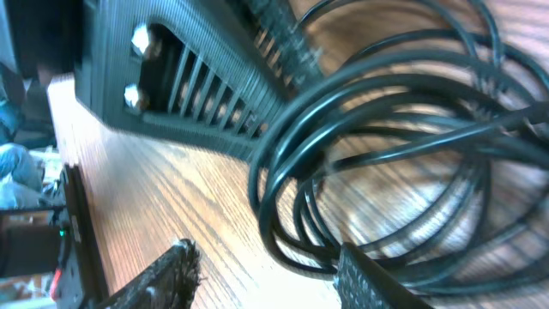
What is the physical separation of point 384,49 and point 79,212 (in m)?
0.439

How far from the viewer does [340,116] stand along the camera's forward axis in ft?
0.257

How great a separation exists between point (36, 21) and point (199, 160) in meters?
0.189

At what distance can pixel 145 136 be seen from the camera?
0.316 feet

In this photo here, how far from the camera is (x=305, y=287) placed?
17.5 centimetres

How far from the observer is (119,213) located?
350 mm

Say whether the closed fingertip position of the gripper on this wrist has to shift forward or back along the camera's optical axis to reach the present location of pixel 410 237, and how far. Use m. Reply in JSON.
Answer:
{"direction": "forward", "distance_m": 0.048}

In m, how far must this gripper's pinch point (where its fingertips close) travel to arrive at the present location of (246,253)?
0.123

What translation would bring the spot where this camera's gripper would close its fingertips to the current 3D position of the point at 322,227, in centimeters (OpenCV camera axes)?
(3.1, 1.0, 7.4)

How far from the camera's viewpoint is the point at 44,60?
0.088 meters

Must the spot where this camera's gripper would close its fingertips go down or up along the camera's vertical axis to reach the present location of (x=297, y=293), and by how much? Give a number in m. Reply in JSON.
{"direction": "down", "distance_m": 0.055}

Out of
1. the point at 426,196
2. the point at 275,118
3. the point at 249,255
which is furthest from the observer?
the point at 249,255

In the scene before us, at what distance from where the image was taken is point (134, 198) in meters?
0.333

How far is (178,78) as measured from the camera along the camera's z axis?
0.285ft

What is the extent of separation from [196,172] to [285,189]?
0.105 metres

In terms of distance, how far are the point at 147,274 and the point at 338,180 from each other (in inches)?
5.01

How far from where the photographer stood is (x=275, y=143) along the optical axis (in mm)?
83

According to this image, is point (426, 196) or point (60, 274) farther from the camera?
point (60, 274)

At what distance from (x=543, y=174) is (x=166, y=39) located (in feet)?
0.506

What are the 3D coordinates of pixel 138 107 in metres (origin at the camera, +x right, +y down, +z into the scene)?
(-0.043, -0.015, 0.088)

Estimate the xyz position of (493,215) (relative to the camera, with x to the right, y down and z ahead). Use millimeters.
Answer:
(99, 28, 123)

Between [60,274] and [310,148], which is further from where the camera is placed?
[60,274]

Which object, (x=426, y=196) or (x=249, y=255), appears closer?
(x=426, y=196)

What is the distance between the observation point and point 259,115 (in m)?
0.080

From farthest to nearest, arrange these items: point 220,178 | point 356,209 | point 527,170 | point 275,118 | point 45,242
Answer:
point 45,242
point 220,178
point 356,209
point 527,170
point 275,118

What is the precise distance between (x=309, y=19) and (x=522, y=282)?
19.6cm

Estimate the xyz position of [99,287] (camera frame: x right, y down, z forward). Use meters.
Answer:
(-0.208, 0.162, 0.331)
